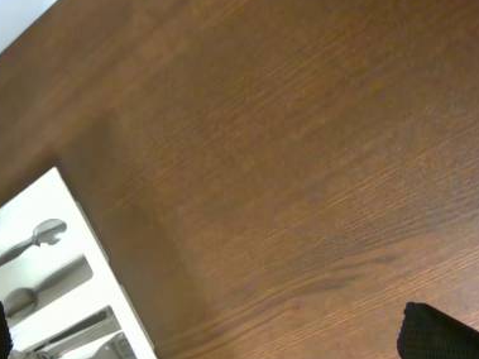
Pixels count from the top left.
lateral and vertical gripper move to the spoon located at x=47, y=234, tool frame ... 17.5 centimetres to the left and 18.6 centimetres down
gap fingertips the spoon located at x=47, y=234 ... 40.9 centimetres
